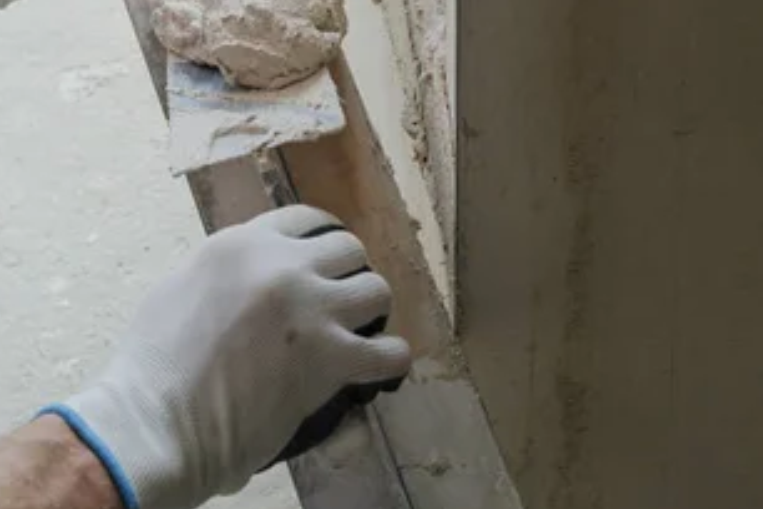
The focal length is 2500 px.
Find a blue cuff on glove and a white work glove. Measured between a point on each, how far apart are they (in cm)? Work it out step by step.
Blue cuff on glove: pixel (108, 465), depth ≈ 121.9 cm
White work glove: pixel (235, 363), depth ≈ 122.7 cm
Difference across the image ≈ 7.9 cm
Depth difference = 122.7 - 121.9 = 0.8 cm
Straight-line distance = √(difference across the image² + depth difference²) = √(7.9² + 0.8²) = 7.9 cm
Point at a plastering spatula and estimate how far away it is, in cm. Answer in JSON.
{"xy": [420, 440], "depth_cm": 119.7}
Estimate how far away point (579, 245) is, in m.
1.225
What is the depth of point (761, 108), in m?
1.167
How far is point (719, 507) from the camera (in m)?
1.438
